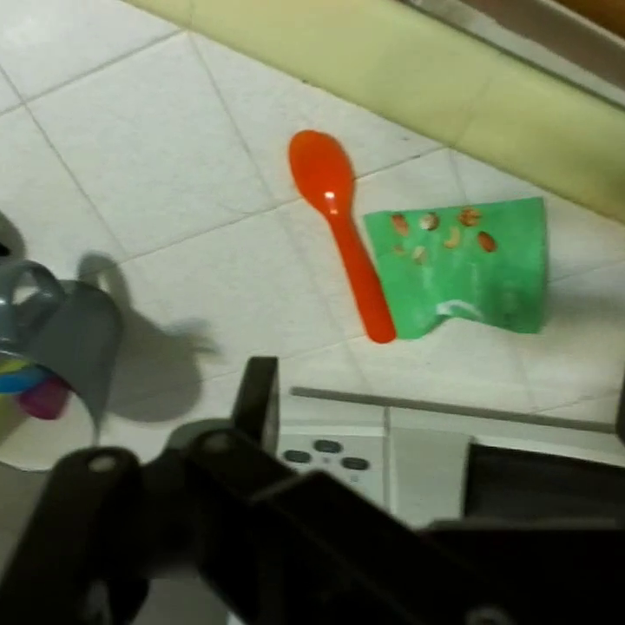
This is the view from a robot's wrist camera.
> Can you estimate how long the green packet is?
About 0.096 metres.
> Determine the physical width of the green packet.
About 0.066 metres.
> how far is the green packet at pixel [459, 254] from the orange spoon at pixel [317, 157] in real life
About 0.100 metres.
